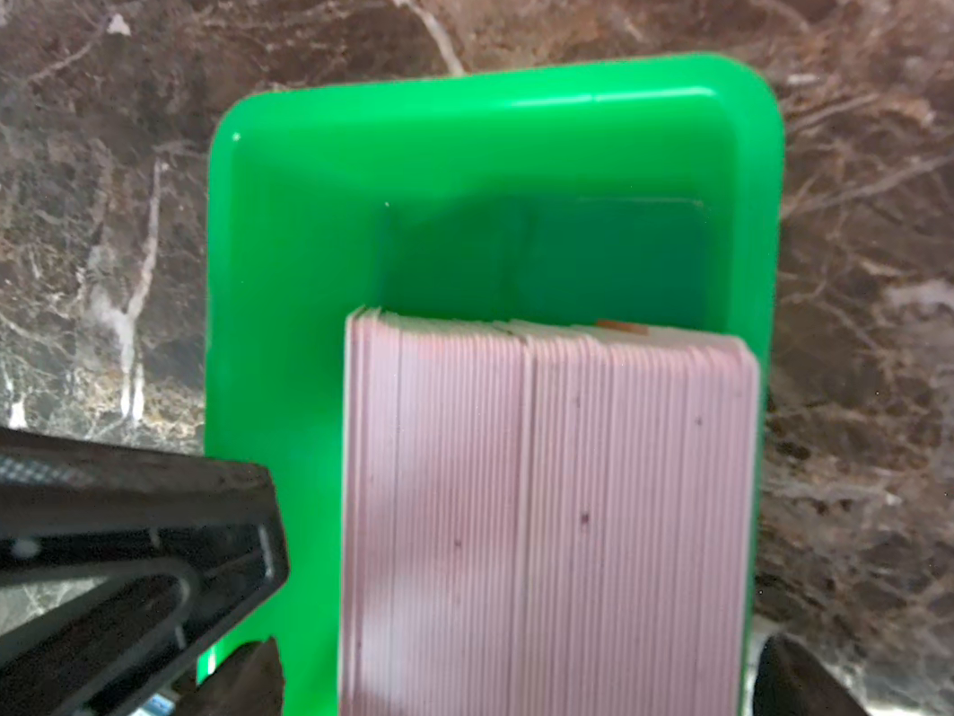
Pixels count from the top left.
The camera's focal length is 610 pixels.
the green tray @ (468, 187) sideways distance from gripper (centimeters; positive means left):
1.0
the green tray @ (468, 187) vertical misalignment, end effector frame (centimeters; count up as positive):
5.5
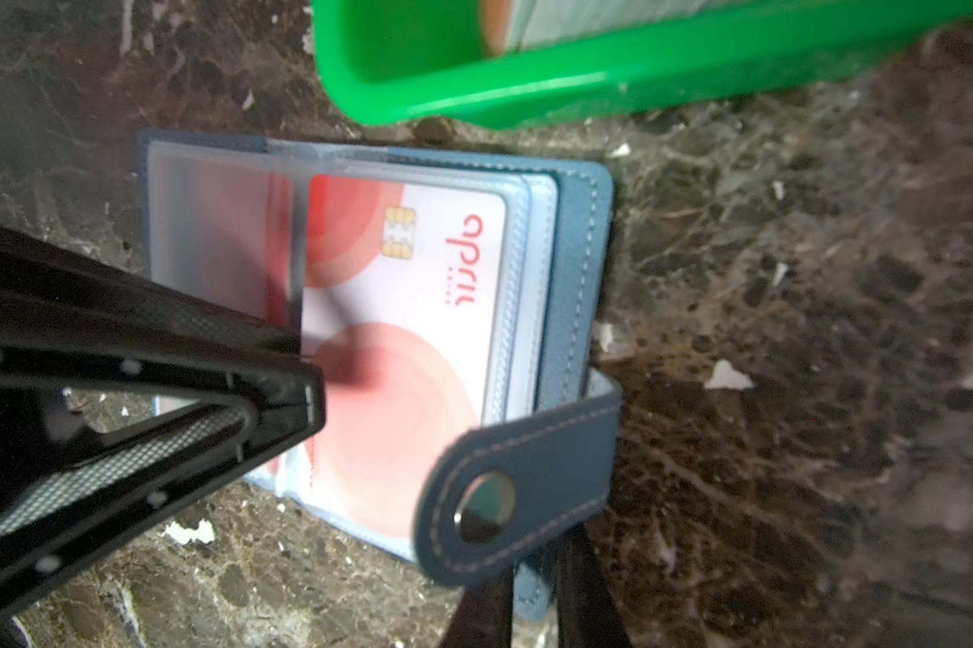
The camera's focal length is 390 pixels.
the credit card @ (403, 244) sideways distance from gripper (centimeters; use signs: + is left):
3.2
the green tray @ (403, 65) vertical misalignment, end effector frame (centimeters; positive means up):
9.3
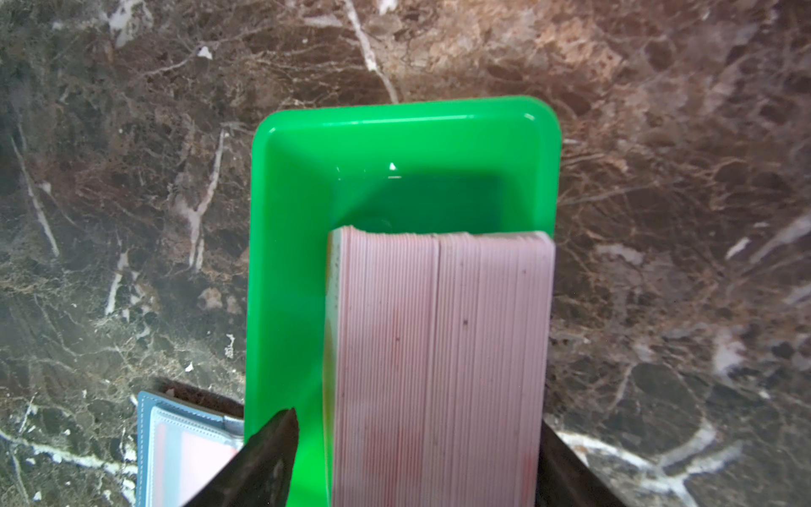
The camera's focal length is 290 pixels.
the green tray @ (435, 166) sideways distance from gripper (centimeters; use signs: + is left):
-1.2
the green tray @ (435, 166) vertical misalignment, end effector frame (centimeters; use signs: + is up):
6.9
